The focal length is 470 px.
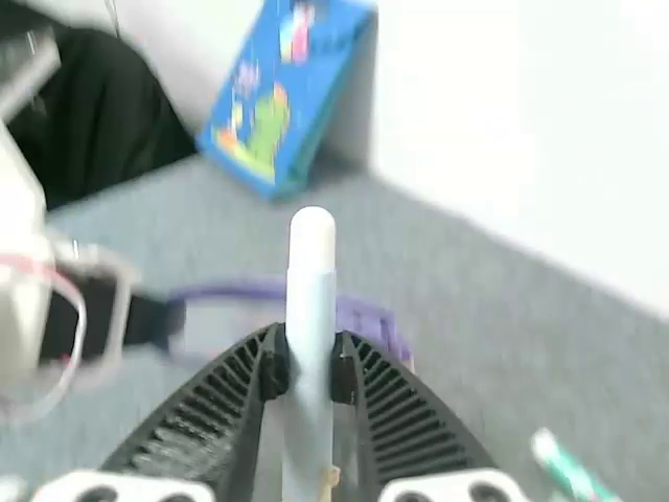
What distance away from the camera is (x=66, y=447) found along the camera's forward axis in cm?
37.6

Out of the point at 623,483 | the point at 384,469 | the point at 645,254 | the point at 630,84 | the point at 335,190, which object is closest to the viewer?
the point at 384,469

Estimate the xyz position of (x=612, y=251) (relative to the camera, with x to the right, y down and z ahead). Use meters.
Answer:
(0.281, 0.000, 0.499)

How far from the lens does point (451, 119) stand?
567 millimetres

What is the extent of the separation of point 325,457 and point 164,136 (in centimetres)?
85.5

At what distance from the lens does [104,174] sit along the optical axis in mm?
927

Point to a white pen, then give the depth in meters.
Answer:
(313, 271), 0.117 meters

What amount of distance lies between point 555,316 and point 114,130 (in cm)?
81.0

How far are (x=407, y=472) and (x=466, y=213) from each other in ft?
1.842

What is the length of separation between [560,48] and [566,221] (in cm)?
17.9

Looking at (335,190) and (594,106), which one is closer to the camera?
(594,106)

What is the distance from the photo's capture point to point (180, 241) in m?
0.580

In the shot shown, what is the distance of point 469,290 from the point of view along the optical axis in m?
0.514

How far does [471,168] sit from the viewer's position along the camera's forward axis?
1.896ft

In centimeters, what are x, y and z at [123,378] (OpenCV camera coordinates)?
(-19.9, 11.4, 42.6)

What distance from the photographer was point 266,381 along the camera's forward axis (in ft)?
0.364

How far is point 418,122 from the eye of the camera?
0.603 metres

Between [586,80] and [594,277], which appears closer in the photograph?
[586,80]
